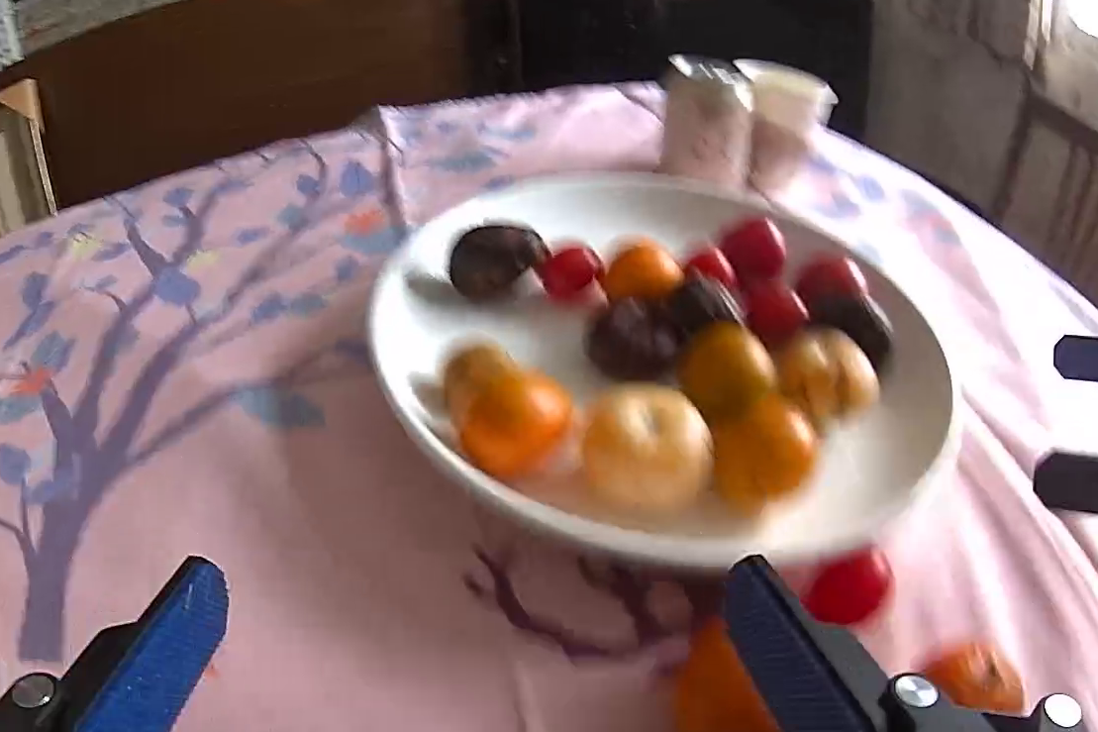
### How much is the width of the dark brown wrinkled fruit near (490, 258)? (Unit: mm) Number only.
41

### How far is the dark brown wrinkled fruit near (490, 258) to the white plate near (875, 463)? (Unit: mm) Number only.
186

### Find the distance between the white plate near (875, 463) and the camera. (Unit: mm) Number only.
200

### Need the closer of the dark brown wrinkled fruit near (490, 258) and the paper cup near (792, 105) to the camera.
dark brown wrinkled fruit

